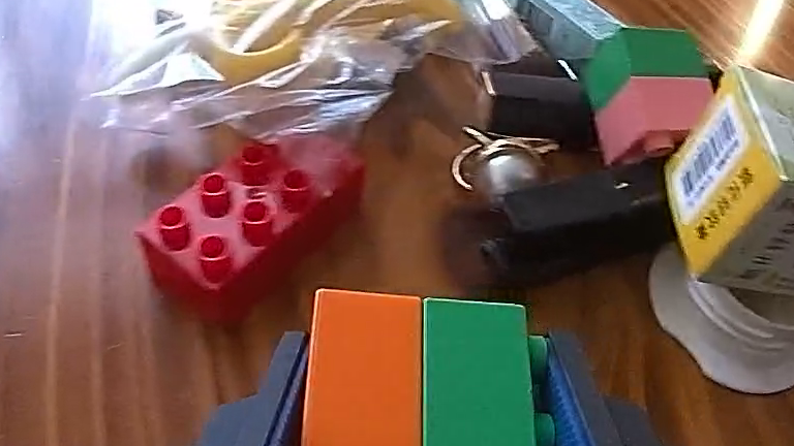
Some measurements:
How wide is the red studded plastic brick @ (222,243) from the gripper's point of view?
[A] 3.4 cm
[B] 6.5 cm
[A]

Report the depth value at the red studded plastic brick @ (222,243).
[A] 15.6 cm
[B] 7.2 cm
[A]

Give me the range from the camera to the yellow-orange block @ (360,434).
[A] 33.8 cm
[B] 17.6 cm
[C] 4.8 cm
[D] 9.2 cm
[D]

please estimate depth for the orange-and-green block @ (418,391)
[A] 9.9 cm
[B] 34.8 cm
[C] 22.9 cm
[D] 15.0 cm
[A]

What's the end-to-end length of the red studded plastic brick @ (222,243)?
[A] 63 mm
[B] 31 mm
[A]

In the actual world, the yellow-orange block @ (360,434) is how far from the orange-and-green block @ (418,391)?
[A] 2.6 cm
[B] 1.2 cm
[B]

